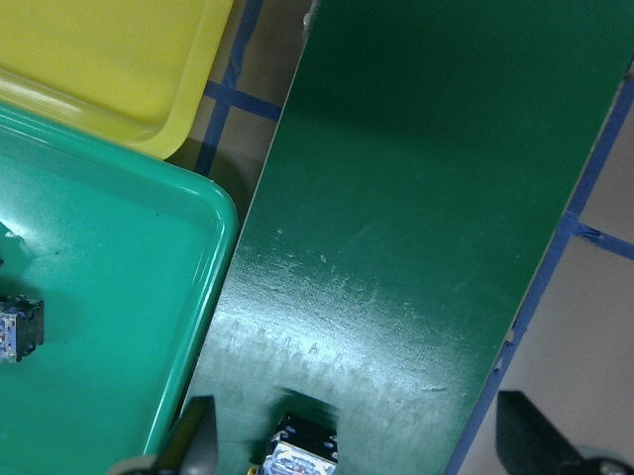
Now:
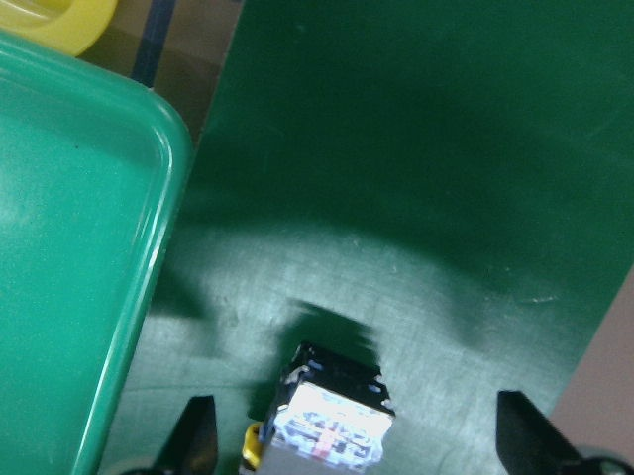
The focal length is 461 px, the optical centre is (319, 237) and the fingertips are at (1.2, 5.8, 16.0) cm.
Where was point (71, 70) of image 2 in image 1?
[160, 168]
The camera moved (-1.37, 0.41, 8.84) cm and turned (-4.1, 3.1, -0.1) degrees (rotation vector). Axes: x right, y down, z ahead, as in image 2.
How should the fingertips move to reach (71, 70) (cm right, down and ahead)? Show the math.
Same point in image 1: (160, 168)
Lens distortion: small
Corrected for the turn = (160, 168) rotated by (4.1, -3.1, 0.1) degrees = (129, 132)
Shift in y = 132 - 70 = 62 px
Pixels from centre = 132 - 237 = -105 px
Depth = (focal length · move down - pixels from centre · move ahead) / shift = (461 · 0.41 - (-105) · 8.84) / 62 = (189.01 - (-928.2)) / 62 = 1117.21 / 62 = 18.0 cm
Right of the camera = (x - centre x) · depth / focal length = (71 - 319) · 18.0 / 461 = -9.7 cm
Down from the camera = (y - centre y) · depth / focal length = (70 - 237) · 18.0 / 461 = -6.5 cm
Offset = (right, down, depth) - fingertips = (-9.7, -6.5, 18.0) - (1.2, 5.8, 16.0) = (-10.9, -12.3, 2.0) cm
Between the fingers? no
